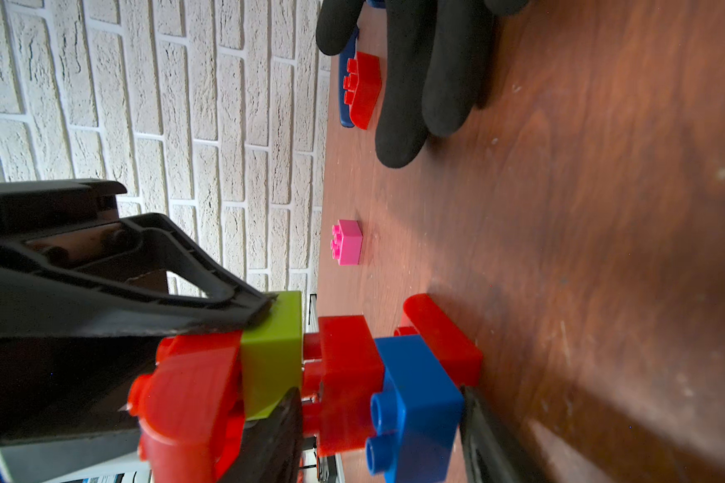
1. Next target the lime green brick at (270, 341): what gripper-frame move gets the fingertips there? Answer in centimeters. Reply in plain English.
Estimate: 4.0cm left, 1.8cm up and 0.9cm forward.
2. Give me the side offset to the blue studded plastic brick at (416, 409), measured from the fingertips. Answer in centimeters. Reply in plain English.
I'd say 0.8cm right.
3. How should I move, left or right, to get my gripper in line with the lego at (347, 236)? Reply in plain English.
Left for the lego at (347, 236).
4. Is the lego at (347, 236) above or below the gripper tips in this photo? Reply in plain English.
In the photo, the lego at (347, 236) is above the gripper tips.
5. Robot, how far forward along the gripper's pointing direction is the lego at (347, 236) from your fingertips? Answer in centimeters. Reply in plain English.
I'd say 16.7cm.
